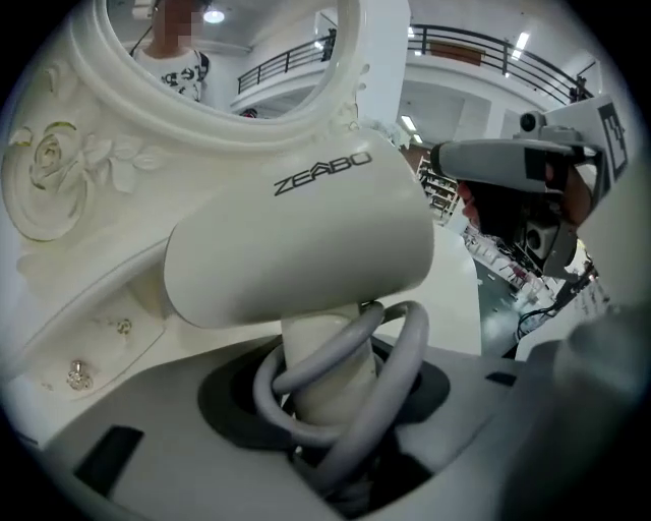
If I'm looking through this camera, how far away is point [228, 146]? Answer in a sentence. I'd estimate 6.2in.
What's the depth to point [397, 133]? Tell me briefly. Roughly 13.7in.
camera to point [219, 168] distance pls
Answer in a sentence. The camera is 6.7in from point [219, 168].
what is the distance from camera to point [284, 150] minus the distance to point [235, 154]
Answer in a sentence. Point [284, 150] sits 2.3in further back.
Tell me how far into the scene point [245, 165] sits, measured from the camera. Answer in a sentence. I'd estimate 7.9in.
